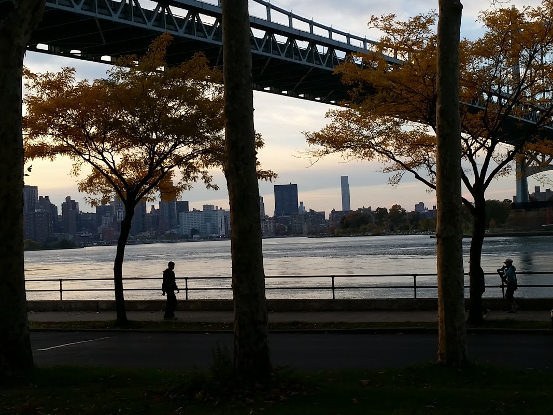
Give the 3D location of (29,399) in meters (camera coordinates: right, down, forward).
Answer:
(-2.81, 2.18, 8.60)

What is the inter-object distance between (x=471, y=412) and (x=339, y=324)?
442 inches

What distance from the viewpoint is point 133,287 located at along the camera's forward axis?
58728 millimetres

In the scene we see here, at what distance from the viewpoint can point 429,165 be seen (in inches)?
832

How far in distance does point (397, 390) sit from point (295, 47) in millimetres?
58159

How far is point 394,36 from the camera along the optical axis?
19.7 meters

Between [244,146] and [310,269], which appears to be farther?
[310,269]

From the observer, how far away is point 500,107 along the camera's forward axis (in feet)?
62.0

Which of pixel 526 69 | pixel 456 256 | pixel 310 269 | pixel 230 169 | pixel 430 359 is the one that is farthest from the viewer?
pixel 310 269

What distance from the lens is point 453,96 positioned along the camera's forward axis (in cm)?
1004

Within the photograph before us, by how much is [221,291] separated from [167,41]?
74.3 ft

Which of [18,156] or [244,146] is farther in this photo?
[18,156]

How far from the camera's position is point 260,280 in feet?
27.9

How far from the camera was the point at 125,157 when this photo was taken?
22900mm

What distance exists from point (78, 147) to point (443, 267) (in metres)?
14.9

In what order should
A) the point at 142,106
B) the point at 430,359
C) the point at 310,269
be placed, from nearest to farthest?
the point at 430,359 < the point at 142,106 < the point at 310,269

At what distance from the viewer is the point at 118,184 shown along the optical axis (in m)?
24.0

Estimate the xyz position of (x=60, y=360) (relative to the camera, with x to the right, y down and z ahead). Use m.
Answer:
(-3.97, 2.81, 13.87)

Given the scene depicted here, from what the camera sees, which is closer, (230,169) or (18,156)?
(230,169)

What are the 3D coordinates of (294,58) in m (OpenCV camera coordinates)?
(1.52, -12.83, 63.81)

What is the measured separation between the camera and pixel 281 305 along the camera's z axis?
22.6 meters

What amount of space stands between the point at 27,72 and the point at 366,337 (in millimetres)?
12980

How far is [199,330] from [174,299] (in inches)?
147
